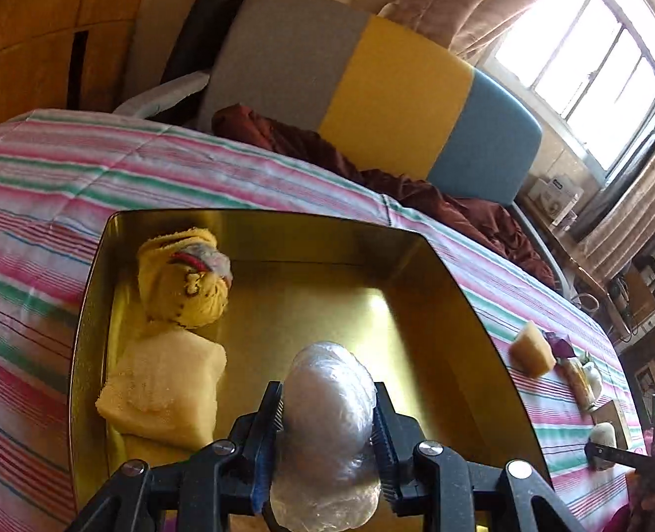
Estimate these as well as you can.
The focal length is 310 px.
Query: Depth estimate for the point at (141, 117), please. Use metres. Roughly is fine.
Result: 0.47 m
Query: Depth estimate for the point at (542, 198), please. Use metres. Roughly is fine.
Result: 1.16 m
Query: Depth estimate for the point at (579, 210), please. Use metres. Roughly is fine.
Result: 1.31 m
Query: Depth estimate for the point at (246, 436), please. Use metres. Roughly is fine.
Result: 0.08 m
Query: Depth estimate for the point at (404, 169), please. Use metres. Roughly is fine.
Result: 0.92 m
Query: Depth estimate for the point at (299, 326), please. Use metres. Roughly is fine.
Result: 0.22 m
